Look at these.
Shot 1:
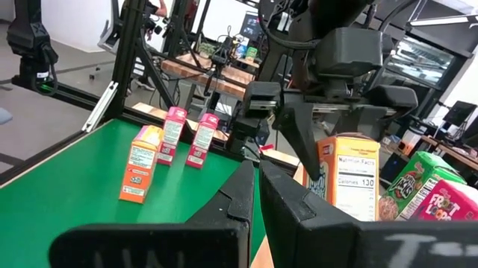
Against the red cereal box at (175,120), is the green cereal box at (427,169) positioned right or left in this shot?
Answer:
Right
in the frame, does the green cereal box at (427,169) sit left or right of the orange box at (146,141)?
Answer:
Right
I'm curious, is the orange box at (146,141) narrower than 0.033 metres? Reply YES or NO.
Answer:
NO
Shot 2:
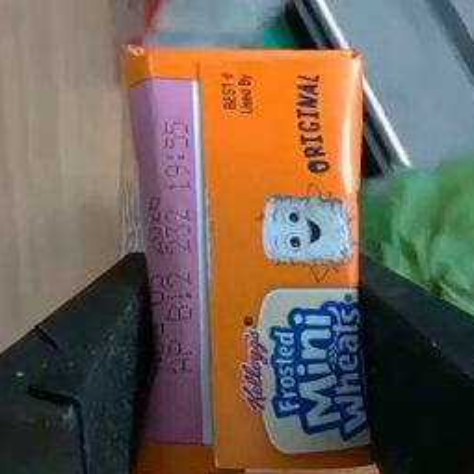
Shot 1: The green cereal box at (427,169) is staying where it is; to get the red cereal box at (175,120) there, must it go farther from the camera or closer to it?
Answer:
Closer
